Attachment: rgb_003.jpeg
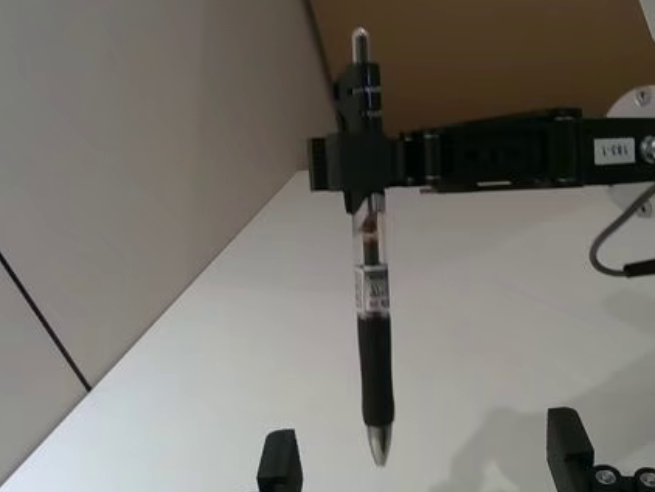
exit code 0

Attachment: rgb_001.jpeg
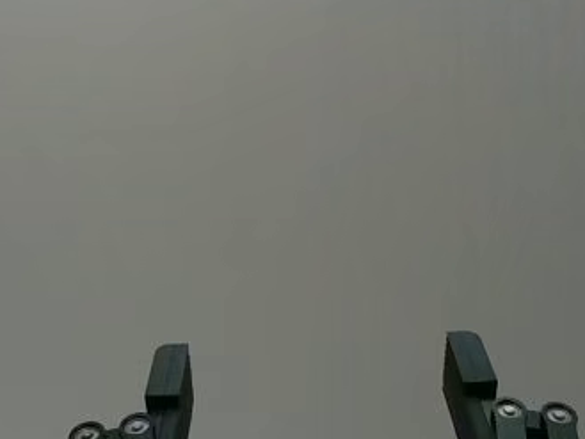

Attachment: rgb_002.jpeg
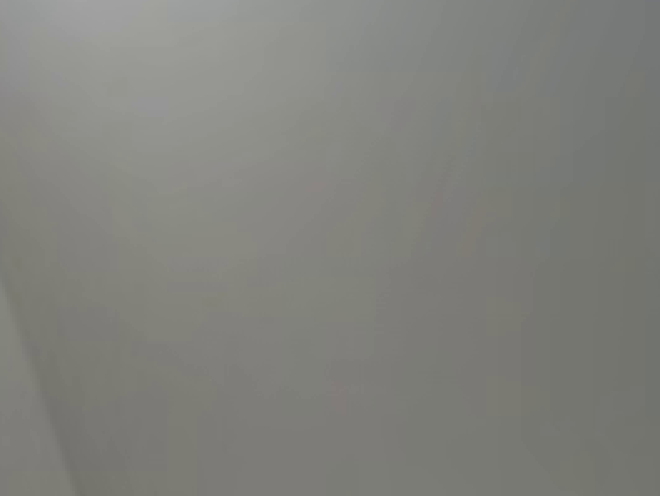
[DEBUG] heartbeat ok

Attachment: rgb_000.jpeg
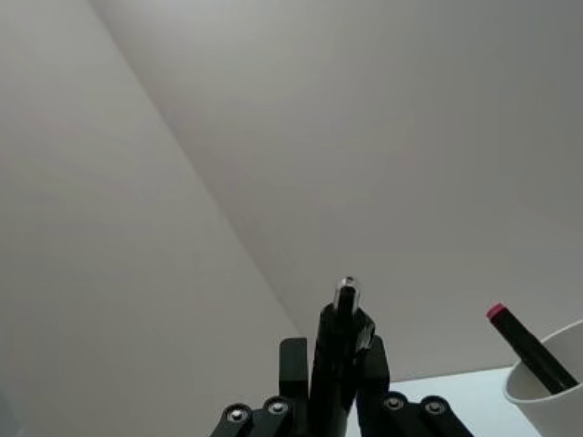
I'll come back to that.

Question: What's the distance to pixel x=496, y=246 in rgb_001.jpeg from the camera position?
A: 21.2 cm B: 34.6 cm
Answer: B

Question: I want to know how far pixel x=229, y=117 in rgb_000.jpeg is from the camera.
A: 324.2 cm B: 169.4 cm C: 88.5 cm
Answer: C

